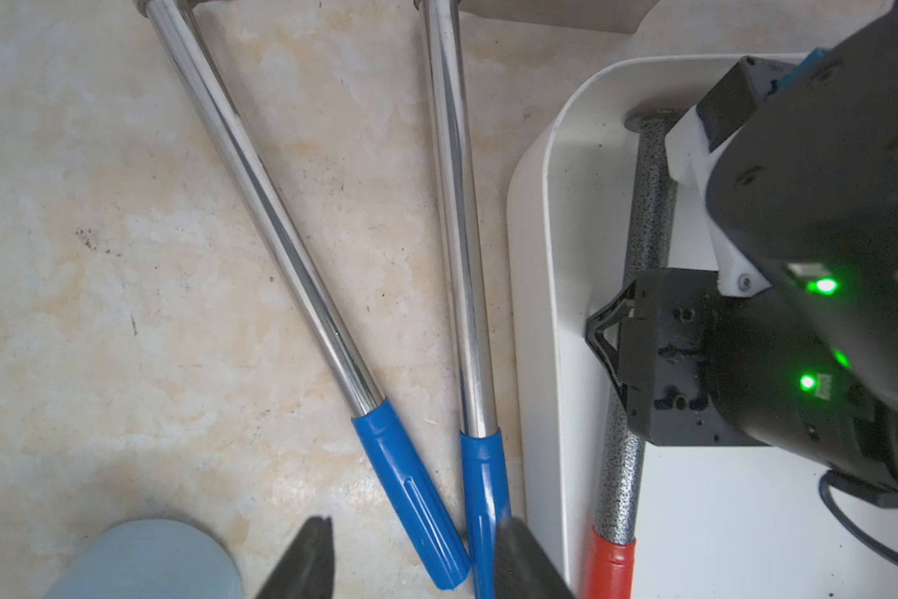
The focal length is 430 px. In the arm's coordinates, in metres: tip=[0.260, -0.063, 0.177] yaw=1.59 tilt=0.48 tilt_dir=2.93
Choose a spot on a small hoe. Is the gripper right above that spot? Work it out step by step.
Small hoe: at (621, 471)
Where the gripper would land: (364, 369)
Offset right in the image ≈ 0.145 m
Offset up in the image ≈ -0.056 m
Image right, in the arm's axes = (cos(yaw), sin(yaw)) = (cos(1.59), sin(1.59)) = (-0.019, 1.000)
Image up, in the arm's axes = (-sin(yaw), cos(yaw)) = (-1.000, -0.019)
Move = offset right × image right + offset up × image up = 0.145 × (-0.019, 1.000) + (-0.056) × (-1.000, -0.019) = (0.053, 0.146) m
New position = tip + move = (0.260, -0.063) + (0.053, 0.146) = (0.313, 0.083) m
Distance to move = √(0.053² + 0.146²) = 0.155 m
Lined up (within 0.02 m)? 0.155 ≥ 0.02, so no
